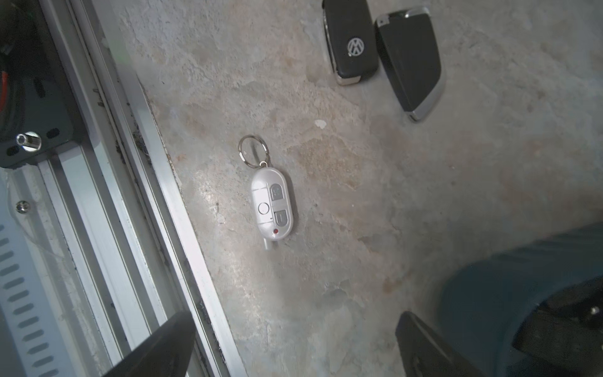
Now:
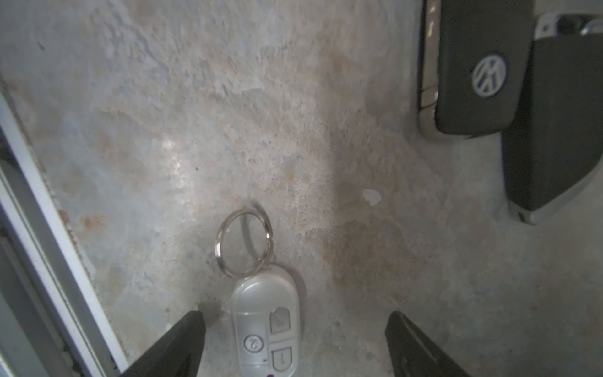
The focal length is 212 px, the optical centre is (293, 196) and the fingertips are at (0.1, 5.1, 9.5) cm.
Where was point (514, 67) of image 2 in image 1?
[367, 40]
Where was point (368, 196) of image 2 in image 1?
[318, 123]
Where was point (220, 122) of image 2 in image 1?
[237, 100]
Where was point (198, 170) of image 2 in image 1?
[228, 124]
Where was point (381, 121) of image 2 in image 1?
[317, 83]
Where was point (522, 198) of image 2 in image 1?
[405, 106]
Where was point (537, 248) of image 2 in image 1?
[439, 140]
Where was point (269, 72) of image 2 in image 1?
[257, 73]
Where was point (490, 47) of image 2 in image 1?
[352, 35]
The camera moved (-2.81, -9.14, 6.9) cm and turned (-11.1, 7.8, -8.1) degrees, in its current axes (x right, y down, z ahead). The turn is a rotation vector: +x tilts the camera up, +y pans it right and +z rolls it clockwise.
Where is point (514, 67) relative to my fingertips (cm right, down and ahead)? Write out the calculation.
In image 1: (367, 40)
Lens distortion: small
Corrected for the turn = (367, 40) rotated by (11.1, -7.8, 8.1) degrees = (373, -12)
Disparity in x = 373 − 514 = -141 px
Pixels from centre = 373 − 293 = 80 px
Depth = (focal length × move right − pixels from centre × move ahead) / disparity = (212 × (-2.81) − 80 × 6.9) / (-141) = (-595.72 − 552) / (-141) = -1147.72 / (-141) = 8.1 cm
Right of the camera ≈ 8.4 cm
Down from the camera ≈ -4.7 cm
From the fingertips = (right, down, depth) − fingertips = (8.4, -4.7, 8.1) − (0.1, 5.1, 9.5) = (8.3, -9.8, -1.4) cm
Between the fingers? no
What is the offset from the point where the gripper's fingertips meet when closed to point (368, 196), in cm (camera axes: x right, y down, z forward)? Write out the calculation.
In image 1: (318, 123)
Lens distortion: small
Corrected for the turn = (318, 123) rotated by (11.1, -7.8, 8.1) degrees = (304, 77)
Disparity in y = 77 − 196 = -119 px
Pixels from centre = 77 − 196 = -119 px
Depth = (focal length × move down − pixels from centre × move ahead) / disparity = (212 × (-9.14) − (-119) × 6.9) / (-119) = (-1937.68 − (-821.1)) / (-119) = -1116.58 / (-119) = 9.4 cm
Right of the camera = (x − centre x) × depth / focal length = (368 − 293) × 9.4 / 212 = 3.3 cm
Down from the camera = (y − centre y) × depth / focal length = (196 − 196) × 9.4 / 212 = 0.0 cm
From the fingertips = (right, down, depth) − fingertips = (3.3, 0.0, 9.4) − (0.1, 5.1, 9.5) = (3.2, -5.1, -0.1) cm
Between the fingers? no
